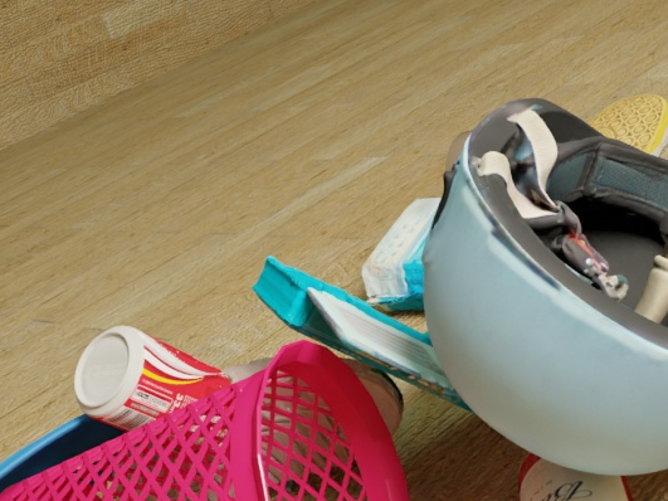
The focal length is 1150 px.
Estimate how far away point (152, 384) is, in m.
0.747
